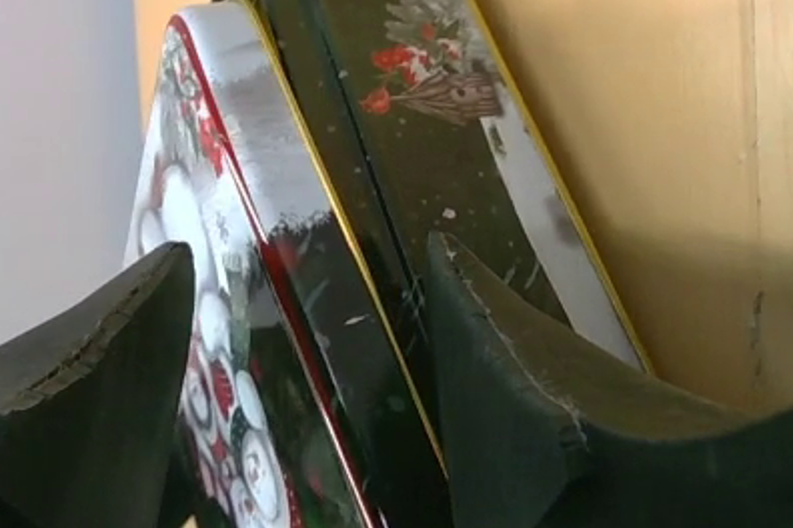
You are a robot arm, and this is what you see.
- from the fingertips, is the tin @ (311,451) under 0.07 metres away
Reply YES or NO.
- YES
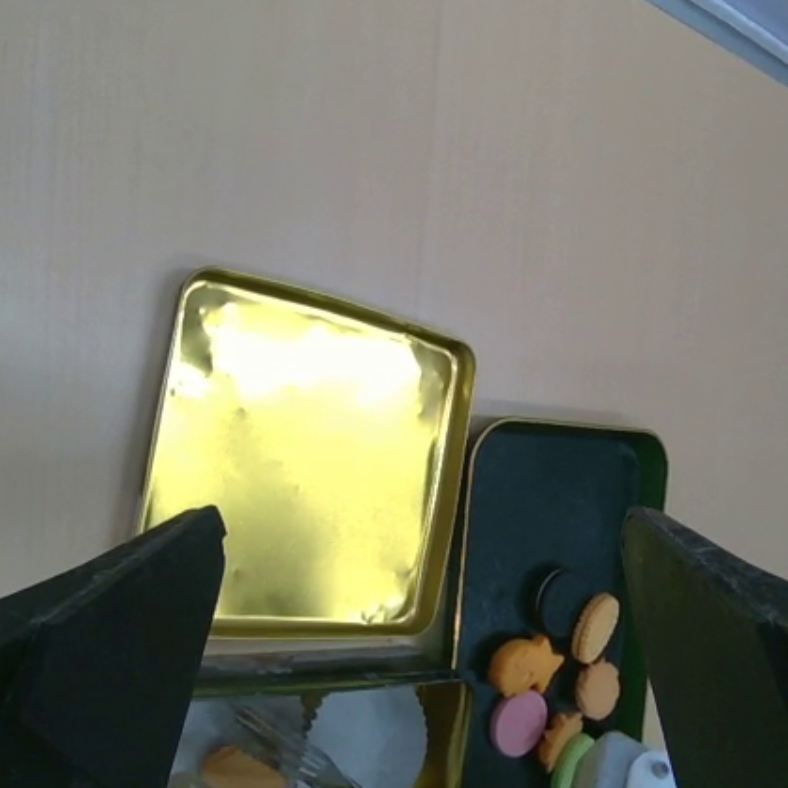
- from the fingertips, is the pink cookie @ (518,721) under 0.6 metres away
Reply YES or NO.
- YES
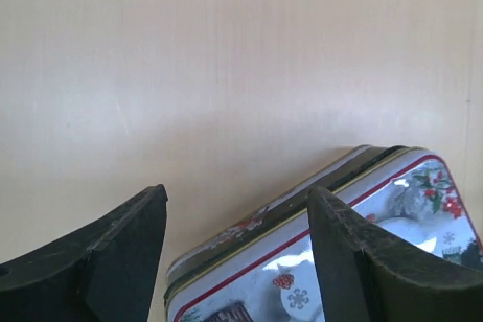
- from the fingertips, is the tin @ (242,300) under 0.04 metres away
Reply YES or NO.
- NO
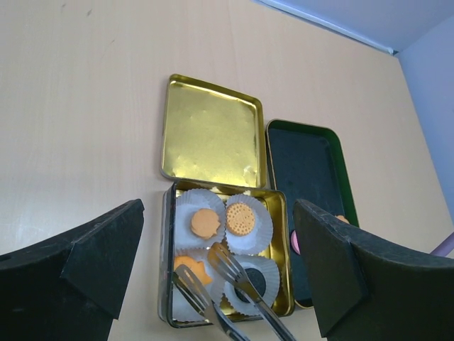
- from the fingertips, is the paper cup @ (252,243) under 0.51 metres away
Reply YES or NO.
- YES
